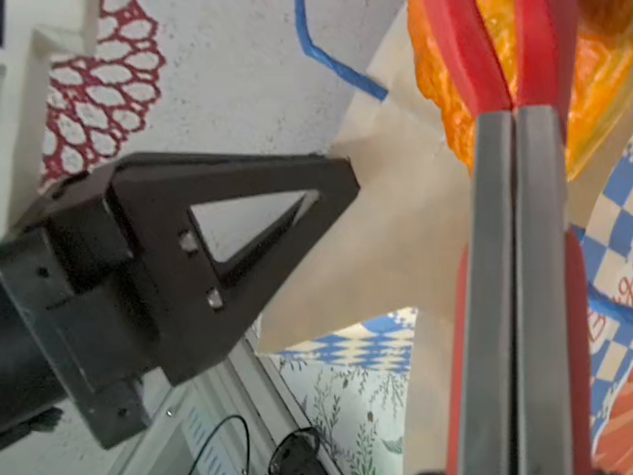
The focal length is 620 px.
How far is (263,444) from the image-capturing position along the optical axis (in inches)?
25.92

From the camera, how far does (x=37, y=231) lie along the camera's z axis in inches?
7.87

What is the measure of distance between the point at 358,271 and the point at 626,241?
10.5 centimetres

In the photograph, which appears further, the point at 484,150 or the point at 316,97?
the point at 316,97

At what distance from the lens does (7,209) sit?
215 millimetres

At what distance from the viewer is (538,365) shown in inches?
3.11

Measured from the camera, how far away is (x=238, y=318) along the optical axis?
23.8 cm

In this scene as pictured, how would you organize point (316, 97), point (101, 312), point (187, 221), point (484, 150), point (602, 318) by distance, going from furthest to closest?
1. point (316, 97)
2. point (187, 221)
3. point (101, 312)
4. point (602, 318)
5. point (484, 150)

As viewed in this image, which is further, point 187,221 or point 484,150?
point 187,221

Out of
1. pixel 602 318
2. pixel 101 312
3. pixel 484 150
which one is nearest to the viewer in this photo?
pixel 484 150

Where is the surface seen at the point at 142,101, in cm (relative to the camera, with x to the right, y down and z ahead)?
(-14.8, -12.2, 64.1)

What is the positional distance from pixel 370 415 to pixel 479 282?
50.6cm

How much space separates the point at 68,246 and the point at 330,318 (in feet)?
0.27

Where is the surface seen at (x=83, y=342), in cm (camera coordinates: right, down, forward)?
(-5.9, 2.6, 20.7)

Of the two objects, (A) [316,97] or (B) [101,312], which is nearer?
(B) [101,312]

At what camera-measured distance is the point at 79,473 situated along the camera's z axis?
82.8 centimetres

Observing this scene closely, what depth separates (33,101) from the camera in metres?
0.21

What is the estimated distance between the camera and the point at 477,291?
0.09m

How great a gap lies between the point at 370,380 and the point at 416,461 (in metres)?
0.39

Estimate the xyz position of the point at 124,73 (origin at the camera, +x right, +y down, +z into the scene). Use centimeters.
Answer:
(-15.8, -14.1, 62.2)

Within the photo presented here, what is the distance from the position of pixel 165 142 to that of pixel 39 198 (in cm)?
44.5

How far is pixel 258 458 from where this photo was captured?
66.1 cm
